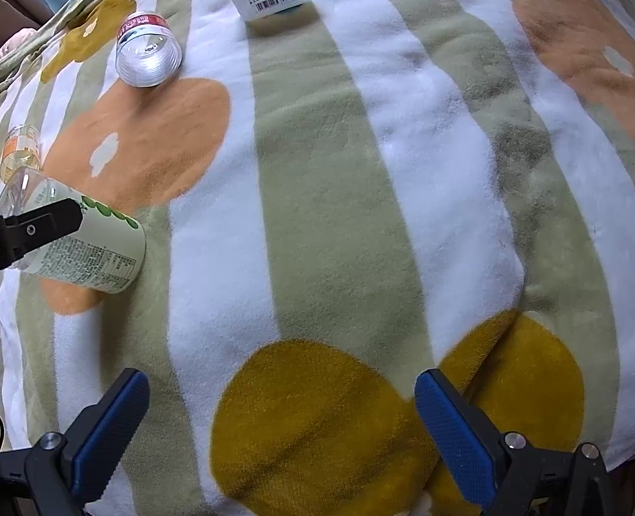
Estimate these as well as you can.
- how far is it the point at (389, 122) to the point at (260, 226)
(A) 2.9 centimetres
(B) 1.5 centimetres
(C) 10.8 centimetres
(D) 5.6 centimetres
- C
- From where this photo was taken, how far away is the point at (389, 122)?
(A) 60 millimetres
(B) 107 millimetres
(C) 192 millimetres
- C
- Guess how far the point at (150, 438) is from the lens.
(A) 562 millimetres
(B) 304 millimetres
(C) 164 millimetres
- C
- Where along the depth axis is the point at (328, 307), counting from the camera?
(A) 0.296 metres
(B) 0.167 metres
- B
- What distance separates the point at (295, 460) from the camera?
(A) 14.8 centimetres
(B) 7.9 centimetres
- A
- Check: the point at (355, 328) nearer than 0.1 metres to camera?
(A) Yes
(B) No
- B
